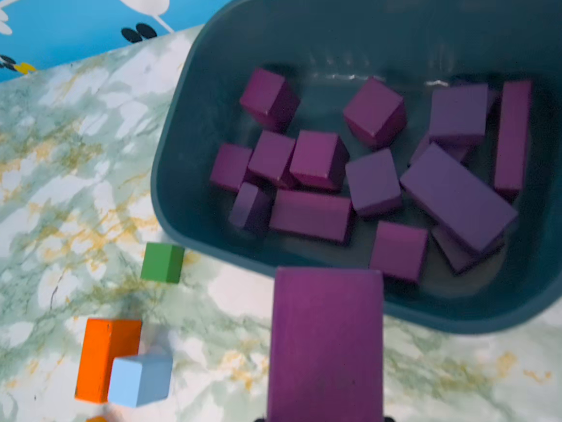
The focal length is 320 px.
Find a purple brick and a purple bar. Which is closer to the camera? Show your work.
Purple brick: at (460, 202), depth ≈ 17.8 cm
Purple bar: at (324, 420), depth ≈ 8.0 cm
Compare the depths: 8.0 < 17.8
Closer to the camera: purple bar
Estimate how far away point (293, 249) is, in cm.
23.8
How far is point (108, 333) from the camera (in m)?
0.254
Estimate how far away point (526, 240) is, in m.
0.185
